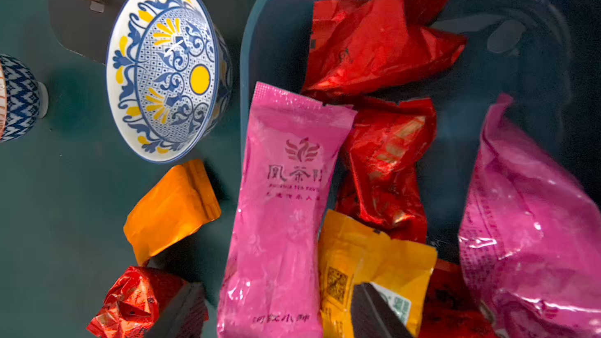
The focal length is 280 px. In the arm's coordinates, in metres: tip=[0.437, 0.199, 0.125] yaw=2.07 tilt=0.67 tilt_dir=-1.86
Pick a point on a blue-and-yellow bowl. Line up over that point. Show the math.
Blue-and-yellow bowl: at (167, 72)
Where the gripper would land: (305, 264)
Offset right in the picture ~ -0.145 m
Offset up in the picture ~ 0.112 m
Picture right, in the arm's axes = (cos(yaw), sin(yaw)) = (cos(2.07), sin(2.07)) = (-0.479, 0.878)
Picture up, in the arm's axes = (-sin(yaw), cos(yaw)) = (-0.878, -0.479)
Move = offset right * picture right + offset up * picture up = -0.145 * (-0.479, 0.878) + 0.112 * (-0.878, -0.479) = (-0.029, -0.181) m
Target = tip + move = (0.437, 0.199) + (-0.029, -0.181) = (0.408, 0.018) m
Distance to move = sqrt((-0.029)**2 + (-0.181)**2) = 0.183 m
Already lined up (within 0.02 m)? 0.183 >= 0.02, so no
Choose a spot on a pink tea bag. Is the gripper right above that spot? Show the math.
Pink tea bag: at (286, 204)
Where the gripper would land: (305, 264)
Offset right in the picture ~ -0.010 m
Offset up in the picture ~ 0.026 m
Picture right, in the arm's axes = (cos(yaw), sin(yaw)) = (cos(2.07), sin(2.07)) = (-0.479, 0.878)
Picture up, in the arm's axes = (-sin(yaw), cos(yaw)) = (-0.878, -0.479)
Move = offset right * picture right + offset up * picture up = -0.010 * (-0.479, 0.878) + 0.026 * (-0.878, -0.479) = (-0.018, -0.021) m
Target = tip + move = (0.437, 0.199) + (-0.018, -0.021) = (0.419, 0.178) m
Distance to move = sqrt((-0.018)**2 + (-0.021)**2) = 0.028 m
Lined up (within 0.02 m)? 0.028 >= 0.02, so no
